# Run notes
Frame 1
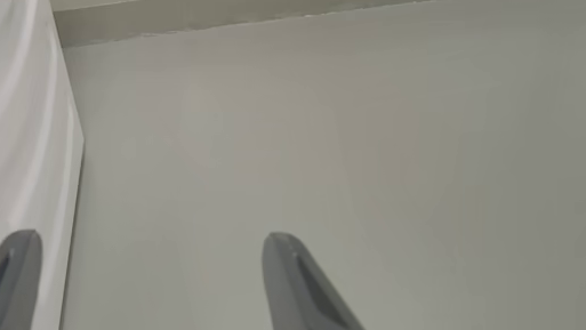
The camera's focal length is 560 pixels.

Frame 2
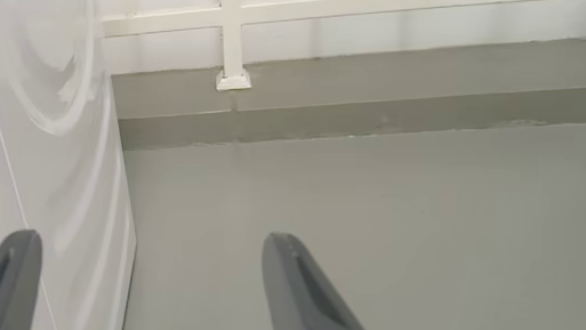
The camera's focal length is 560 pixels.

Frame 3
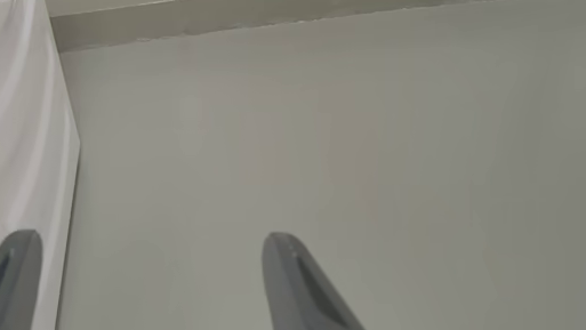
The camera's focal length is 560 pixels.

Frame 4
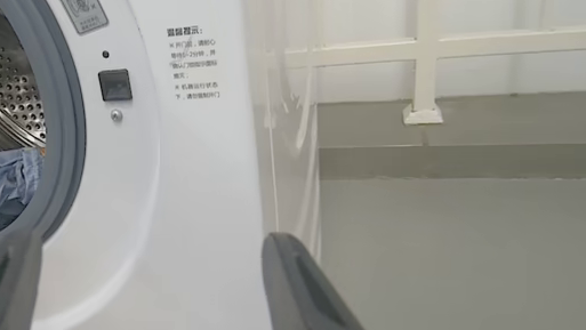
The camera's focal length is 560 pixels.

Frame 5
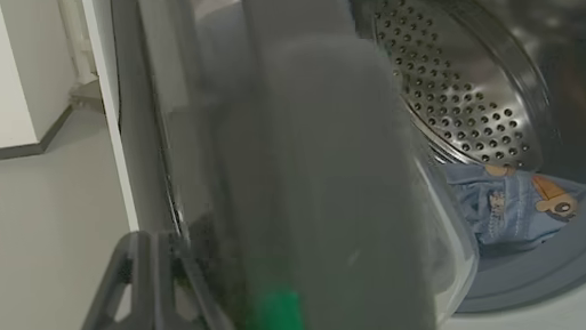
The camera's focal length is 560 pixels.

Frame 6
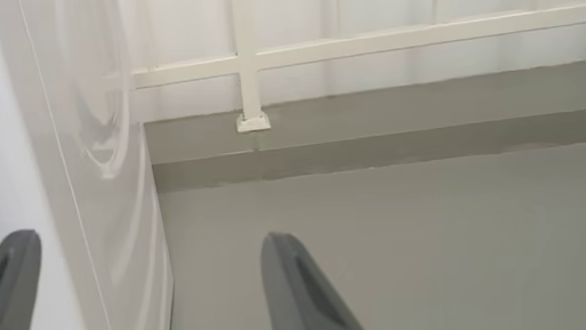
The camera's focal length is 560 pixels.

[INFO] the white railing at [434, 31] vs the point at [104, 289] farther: white railing at [434, 31]
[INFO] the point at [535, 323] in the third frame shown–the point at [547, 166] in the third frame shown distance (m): 0.26
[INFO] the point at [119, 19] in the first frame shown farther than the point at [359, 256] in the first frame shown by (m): 0.39
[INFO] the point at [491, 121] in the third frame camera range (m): 0.89
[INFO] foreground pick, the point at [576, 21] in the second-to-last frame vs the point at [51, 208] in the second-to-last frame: point at [576, 21] in the second-to-last frame
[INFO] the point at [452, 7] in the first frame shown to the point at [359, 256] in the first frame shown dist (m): 0.67
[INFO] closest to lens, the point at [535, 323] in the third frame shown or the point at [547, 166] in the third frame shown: point at [535, 323] in the third frame shown
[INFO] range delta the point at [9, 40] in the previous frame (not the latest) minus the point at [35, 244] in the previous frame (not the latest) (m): 0.49
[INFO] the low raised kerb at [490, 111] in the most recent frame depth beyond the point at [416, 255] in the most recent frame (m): 0.33
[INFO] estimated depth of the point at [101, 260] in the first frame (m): 0.62
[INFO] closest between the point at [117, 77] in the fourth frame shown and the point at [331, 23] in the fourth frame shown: point at [117, 77] in the fourth frame shown
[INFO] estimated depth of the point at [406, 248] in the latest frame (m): 1.00
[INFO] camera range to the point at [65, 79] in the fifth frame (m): 2.07
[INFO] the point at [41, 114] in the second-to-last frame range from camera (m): 1.86
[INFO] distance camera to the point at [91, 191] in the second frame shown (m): 0.58
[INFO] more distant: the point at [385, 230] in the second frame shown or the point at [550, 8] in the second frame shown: point at [550, 8] in the second frame shown
